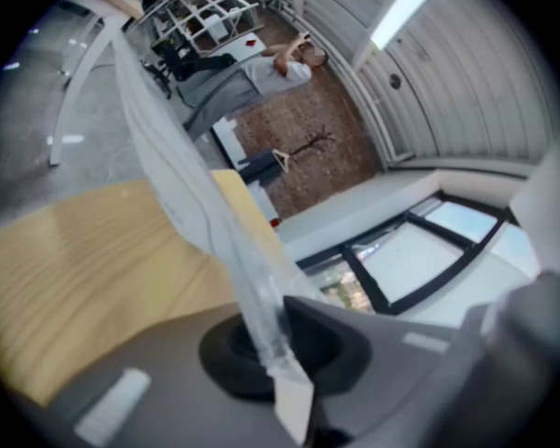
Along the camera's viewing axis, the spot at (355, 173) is 2.216 m out.
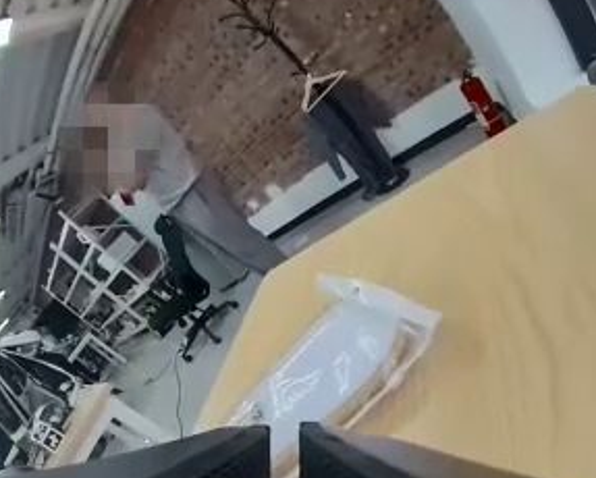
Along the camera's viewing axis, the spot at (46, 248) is 3.995 m out.
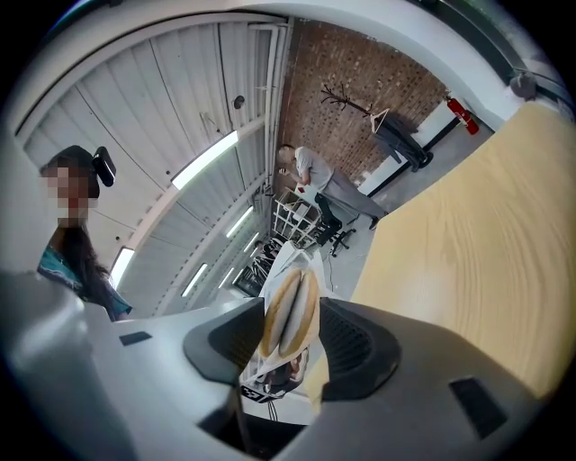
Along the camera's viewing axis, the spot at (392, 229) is 0.366 m out.
